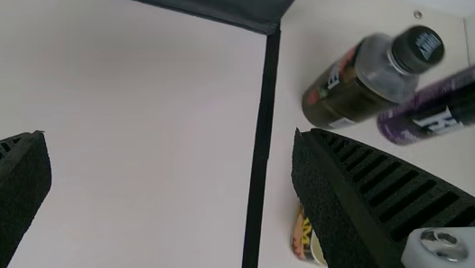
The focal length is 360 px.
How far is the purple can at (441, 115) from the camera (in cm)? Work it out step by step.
Physical size: about 5.5 cm
Endpoints: (427, 86), (449, 132)
Size in pixels = sqrt((449 - 427)^2 + (132 - 86)^2) = 51 px
Distance from the camera = focal length * physical size / size in pixels = 360 * 5.5 / 51 = 38.8 cm
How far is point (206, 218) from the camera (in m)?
0.384
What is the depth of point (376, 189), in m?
0.082
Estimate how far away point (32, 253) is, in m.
0.340
